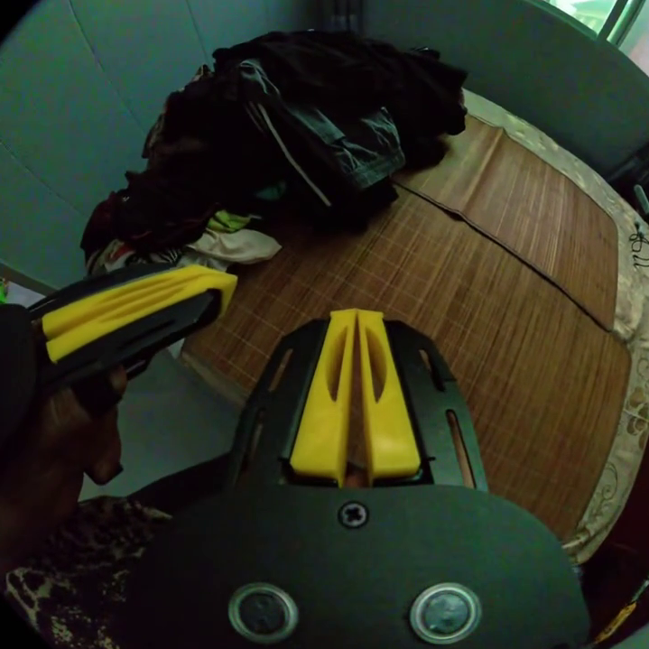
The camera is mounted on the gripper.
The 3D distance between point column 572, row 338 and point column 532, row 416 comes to 377 millimetres.
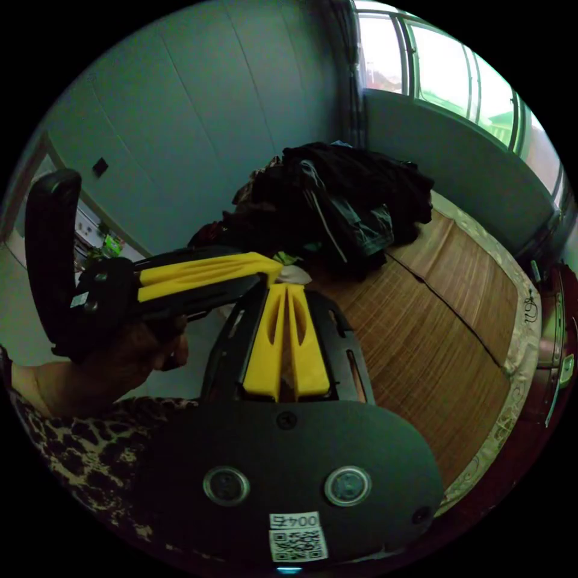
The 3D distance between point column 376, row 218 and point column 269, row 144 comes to 1813 millimetres.
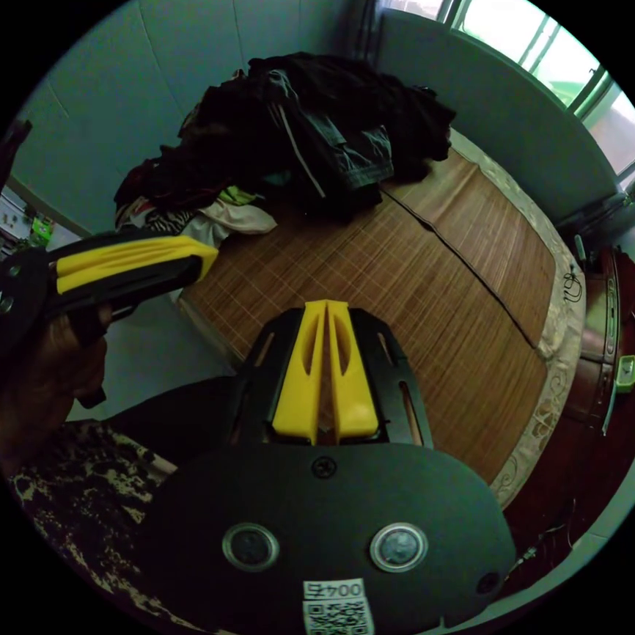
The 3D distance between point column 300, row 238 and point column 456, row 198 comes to 874 millimetres.
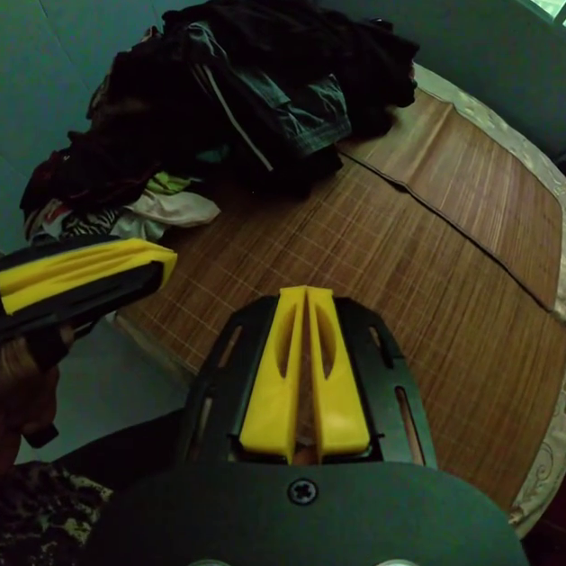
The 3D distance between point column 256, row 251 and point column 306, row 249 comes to 163 millimetres.
